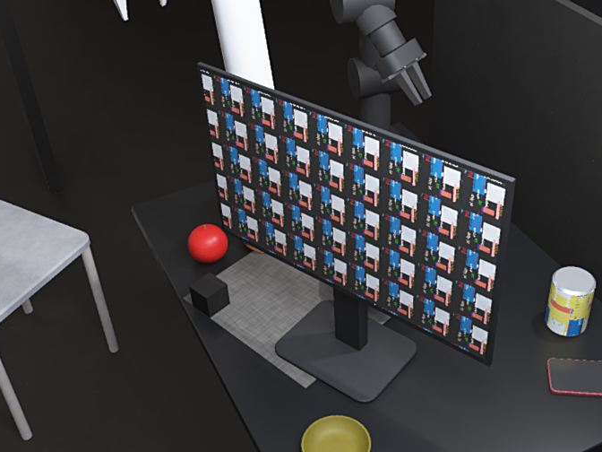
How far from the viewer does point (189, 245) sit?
1.672 metres

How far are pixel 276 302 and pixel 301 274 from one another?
0.298 feet

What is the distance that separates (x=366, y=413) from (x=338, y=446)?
82mm

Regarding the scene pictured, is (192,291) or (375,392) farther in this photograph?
(192,291)

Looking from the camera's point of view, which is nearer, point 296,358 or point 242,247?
point 296,358

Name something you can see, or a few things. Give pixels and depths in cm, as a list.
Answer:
- can [570,300]: 142.6 cm
- monitor [359,230]: 127.6 cm
- block [210,294]: 154.9 cm
- phone [596,378]: 139.4 cm

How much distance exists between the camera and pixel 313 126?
121.8cm

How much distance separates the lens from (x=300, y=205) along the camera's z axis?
4.402 feet

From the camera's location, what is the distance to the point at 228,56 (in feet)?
4.912

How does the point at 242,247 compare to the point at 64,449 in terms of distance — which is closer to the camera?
the point at 242,247

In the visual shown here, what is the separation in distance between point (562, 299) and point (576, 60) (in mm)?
457

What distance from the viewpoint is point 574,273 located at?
4.766 feet

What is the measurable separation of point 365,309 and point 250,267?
337 millimetres

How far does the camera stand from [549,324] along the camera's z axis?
4.893 feet

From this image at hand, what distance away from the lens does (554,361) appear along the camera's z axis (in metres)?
1.429

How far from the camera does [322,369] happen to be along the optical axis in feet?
4.739

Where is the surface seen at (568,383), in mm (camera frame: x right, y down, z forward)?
(455, 268, 1390)

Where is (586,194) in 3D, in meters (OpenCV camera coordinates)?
(0.573, -0.064, 1.638)
